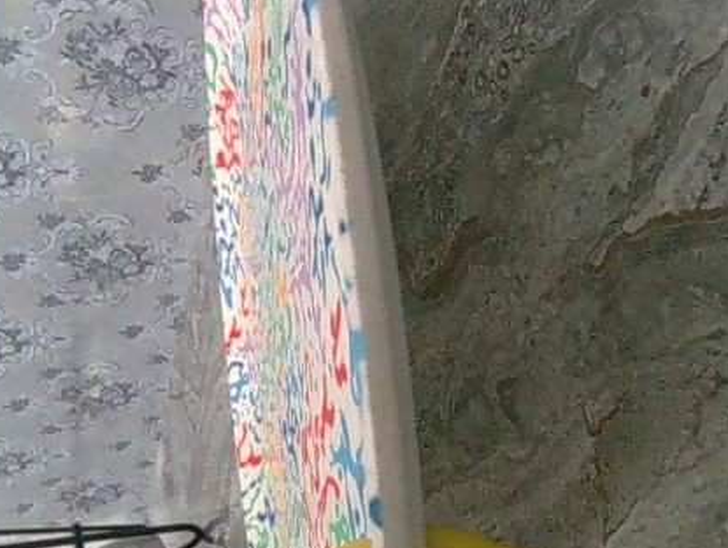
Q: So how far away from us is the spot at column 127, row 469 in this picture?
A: Around 51.9 centimeters.
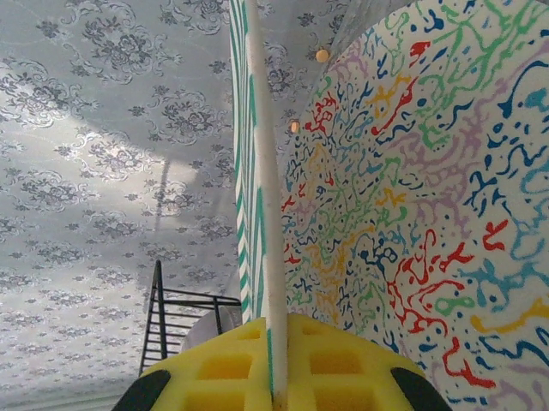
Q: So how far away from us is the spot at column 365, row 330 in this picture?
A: Around 21.4 centimeters.
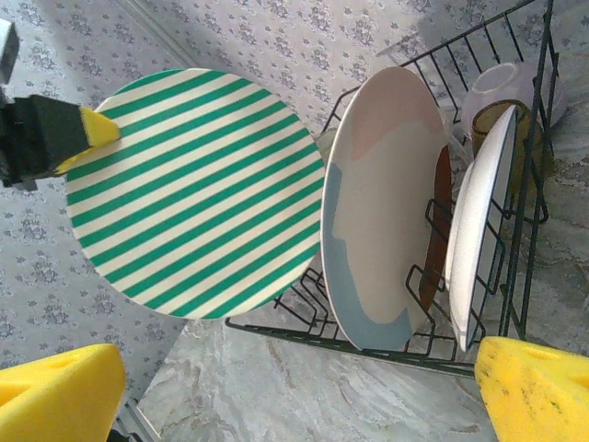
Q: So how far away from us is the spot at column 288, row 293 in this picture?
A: Around 60.7 centimeters.
